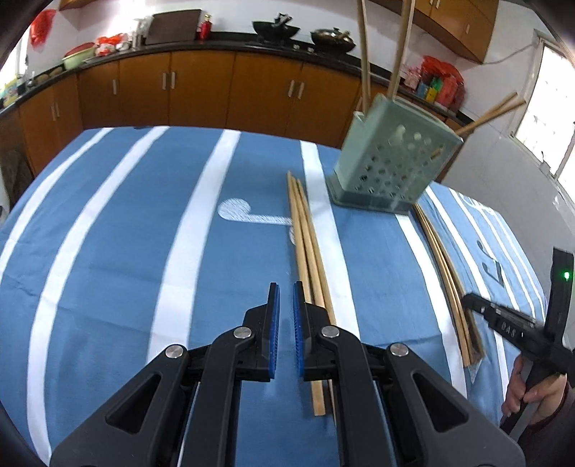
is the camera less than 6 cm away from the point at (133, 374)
nope

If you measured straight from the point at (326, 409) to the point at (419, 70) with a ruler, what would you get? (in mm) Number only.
2305

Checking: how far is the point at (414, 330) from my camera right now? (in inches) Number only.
6.8

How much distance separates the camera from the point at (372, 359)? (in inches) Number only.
2.6

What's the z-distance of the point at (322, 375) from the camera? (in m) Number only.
0.062

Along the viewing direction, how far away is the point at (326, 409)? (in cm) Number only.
11.7

